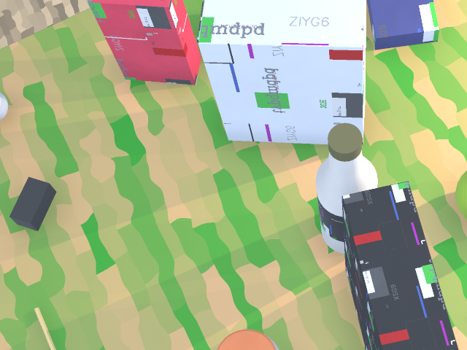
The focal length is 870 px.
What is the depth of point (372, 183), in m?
0.832
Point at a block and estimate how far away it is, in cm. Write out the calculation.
Pixel: (33, 203)
Edges: (23, 225), (43, 181)
Span in pixels = sqrt((43 - 23)^2 + (225 - 181)^2) = 48 px
Real span: about 5.6 cm
Depth = focal length * real span / span in pixels = 870 * 5.6 / 48 = 101.5 cm
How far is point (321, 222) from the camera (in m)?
0.929
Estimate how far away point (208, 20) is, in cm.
85.1
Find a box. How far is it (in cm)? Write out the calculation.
Pixel: (285, 66)
Edges: (206, 71), (364, 72)
Span in pixels = sqrt((364 - 206)^2 + (72 - 71)^2) = 158 px
Real span: about 16.0 cm
Depth = focal length * real span / span in pixels = 870 * 16.0 / 158 = 88.1 cm
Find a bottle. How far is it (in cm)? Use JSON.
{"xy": [341, 180], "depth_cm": 80.9}
